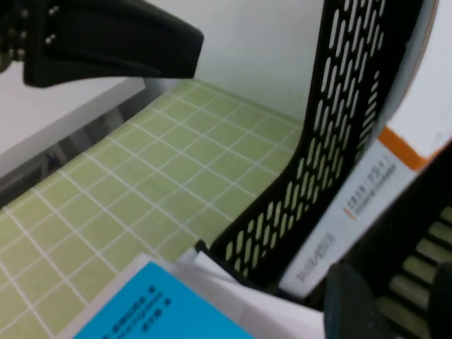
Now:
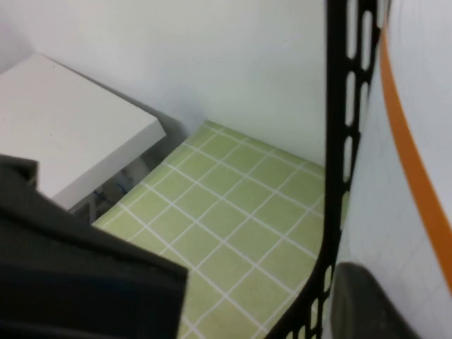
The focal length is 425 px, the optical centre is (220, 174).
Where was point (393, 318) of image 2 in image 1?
on the gripper
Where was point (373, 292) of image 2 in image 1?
on the gripper
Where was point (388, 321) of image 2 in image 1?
on the gripper
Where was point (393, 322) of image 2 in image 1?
on the gripper
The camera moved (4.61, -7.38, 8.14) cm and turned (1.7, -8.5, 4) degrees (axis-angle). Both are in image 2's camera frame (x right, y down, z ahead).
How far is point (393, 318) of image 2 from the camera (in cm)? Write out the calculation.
Same point in image 1: it moves with the camera, so can't triangulate
Depth ≈ 8.3 cm
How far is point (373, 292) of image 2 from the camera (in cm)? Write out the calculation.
Same point in image 1: it moves with the camera, so can't triangulate
Depth ≈ 9.3 cm
